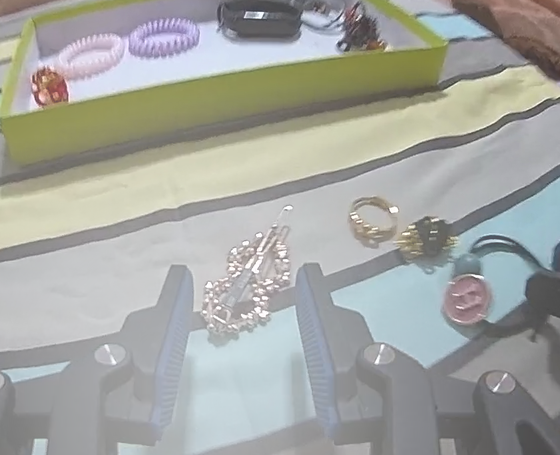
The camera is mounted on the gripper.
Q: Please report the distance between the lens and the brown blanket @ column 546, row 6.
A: About 61.2 cm.
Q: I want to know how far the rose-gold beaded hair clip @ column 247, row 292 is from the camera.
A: About 15.5 cm.
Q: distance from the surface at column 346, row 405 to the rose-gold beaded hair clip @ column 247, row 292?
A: About 8.4 cm.
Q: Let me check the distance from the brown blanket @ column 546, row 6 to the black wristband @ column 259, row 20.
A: About 71.8 cm.
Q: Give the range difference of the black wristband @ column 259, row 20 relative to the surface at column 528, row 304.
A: About 11.5 cm.
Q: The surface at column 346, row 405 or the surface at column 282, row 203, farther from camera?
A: The surface at column 282, row 203.
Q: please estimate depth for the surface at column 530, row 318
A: About 15.2 cm.
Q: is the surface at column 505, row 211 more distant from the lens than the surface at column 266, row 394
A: Yes.
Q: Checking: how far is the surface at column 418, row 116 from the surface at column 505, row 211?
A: About 8.0 cm.
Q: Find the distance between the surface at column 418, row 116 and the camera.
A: About 23.3 cm.
